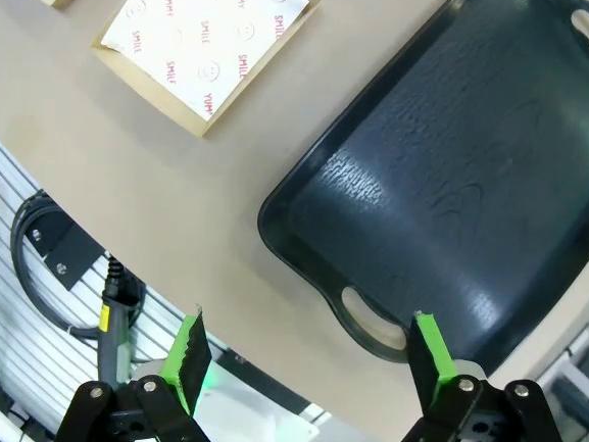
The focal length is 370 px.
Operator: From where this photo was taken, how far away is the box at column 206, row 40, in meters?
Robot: 0.271 m.
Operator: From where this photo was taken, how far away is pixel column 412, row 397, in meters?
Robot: 0.350 m.
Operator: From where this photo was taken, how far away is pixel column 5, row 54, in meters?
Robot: 0.266 m.
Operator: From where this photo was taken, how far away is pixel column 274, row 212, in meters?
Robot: 0.286 m.
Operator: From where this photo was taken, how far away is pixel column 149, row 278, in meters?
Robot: 0.318 m.
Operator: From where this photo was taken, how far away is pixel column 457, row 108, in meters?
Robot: 0.285 m.
